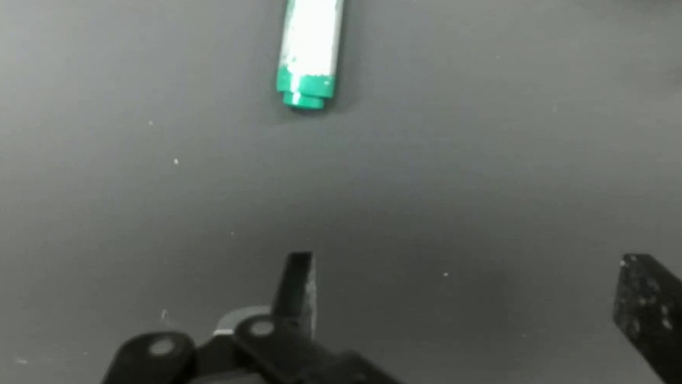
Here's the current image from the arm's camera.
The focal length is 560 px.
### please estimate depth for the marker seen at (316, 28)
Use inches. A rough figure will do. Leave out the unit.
8

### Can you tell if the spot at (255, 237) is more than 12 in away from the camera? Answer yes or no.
no

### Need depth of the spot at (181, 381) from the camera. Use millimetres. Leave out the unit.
100

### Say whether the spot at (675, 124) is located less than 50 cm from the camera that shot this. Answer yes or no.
yes

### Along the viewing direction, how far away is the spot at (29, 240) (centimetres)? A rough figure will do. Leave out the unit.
21

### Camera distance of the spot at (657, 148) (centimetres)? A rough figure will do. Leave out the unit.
22

